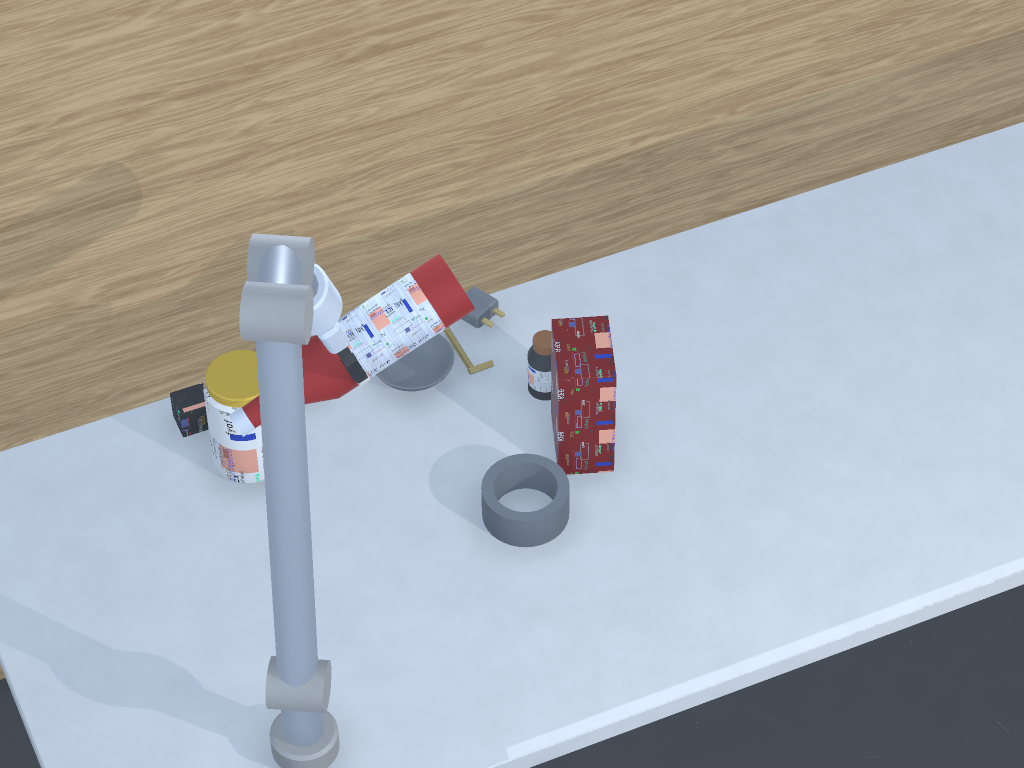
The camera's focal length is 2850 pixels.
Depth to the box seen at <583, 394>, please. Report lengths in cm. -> The depth is 331 centimeters.
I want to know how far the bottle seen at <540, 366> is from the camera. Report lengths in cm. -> 345 centimeters.
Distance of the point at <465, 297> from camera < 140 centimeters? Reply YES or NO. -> NO.
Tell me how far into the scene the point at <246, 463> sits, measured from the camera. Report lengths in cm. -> Approximately 338 centimeters.
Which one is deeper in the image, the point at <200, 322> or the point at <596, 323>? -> Probably the point at <200, 322>.
